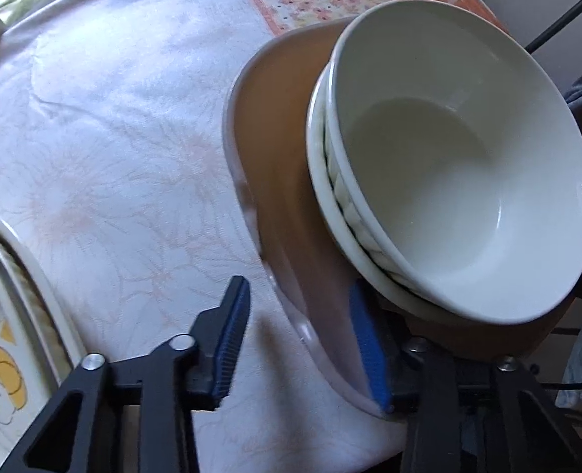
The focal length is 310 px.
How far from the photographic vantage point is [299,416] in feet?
0.433

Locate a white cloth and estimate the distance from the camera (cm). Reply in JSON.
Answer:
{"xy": [110, 141], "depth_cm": 14.2}

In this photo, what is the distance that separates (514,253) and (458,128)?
0.204ft

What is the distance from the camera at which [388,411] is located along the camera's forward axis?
0.066 meters

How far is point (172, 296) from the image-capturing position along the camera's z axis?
0.135 meters

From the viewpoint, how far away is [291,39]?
9.4 cm

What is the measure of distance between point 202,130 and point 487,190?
0.143 metres

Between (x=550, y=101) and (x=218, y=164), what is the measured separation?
160 mm

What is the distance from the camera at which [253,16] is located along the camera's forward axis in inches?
6.49

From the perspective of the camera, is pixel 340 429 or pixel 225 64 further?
pixel 225 64

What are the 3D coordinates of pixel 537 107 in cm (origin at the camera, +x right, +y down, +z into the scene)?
(10.7, -5.3, 9.4)

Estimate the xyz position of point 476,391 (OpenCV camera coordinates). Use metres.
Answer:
(0.048, 0.042, 0.063)

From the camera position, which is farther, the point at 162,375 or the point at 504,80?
the point at 504,80

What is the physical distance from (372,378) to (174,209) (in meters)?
0.113

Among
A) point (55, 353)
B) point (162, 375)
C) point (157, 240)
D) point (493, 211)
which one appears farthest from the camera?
point (157, 240)

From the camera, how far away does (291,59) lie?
96mm

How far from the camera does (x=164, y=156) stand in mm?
144

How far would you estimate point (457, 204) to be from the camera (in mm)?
116
